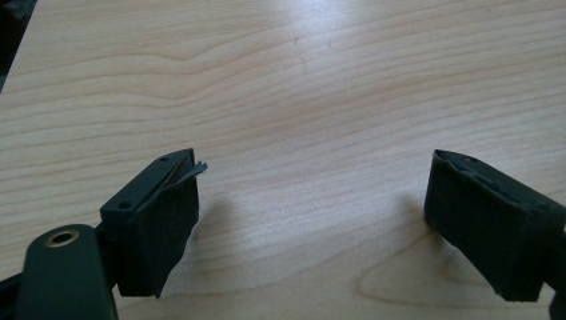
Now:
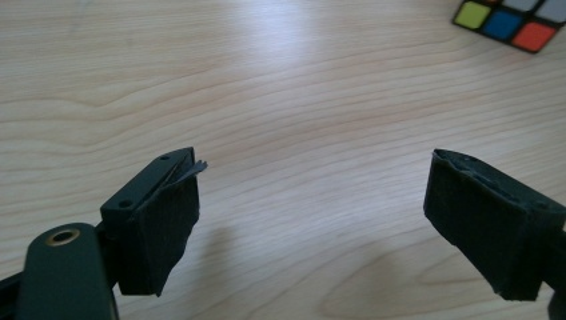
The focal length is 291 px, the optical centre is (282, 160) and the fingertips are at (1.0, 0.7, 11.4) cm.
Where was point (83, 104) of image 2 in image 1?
[169, 58]
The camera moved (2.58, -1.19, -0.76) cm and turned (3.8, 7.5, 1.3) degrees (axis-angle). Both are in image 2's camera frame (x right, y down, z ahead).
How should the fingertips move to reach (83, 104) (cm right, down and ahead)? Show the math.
Match in image 1: (169, 58)
Lens distortion: small
Corrected for the turn = (169, 58) rotated by (-3.8, -7.5, -1.3) degrees = (123, 77)
Disparity in x = 123 - 83 = 40 px
Pixels from centre = 123 - 282 = -159 px
Depth = (focal length · move right - pixels from centre · move ahead) / disparity = (291 · 2.58 - (-159) · (-0.76)) / 40 = (750.78 - 120.84) / 40 = 629.94 / 40 = 15.7 cm
Right of the camera = (x - centre x) · depth / focal length = (83 - 282) · 15.7 / 291 = -10.7 cm
Down from the camera = (y - centre y) · depth / focal length = (104 - 160) · 15.7 / 291 = -3.0 cm
From the fingertips = (right, down, depth) - fingertips = (-10.7, -3.0, 15.7) - (1.0, 0.7, 11.4) = (-11.7, -3.7, 4.3) cm
Is that point where the fingertips would close? no
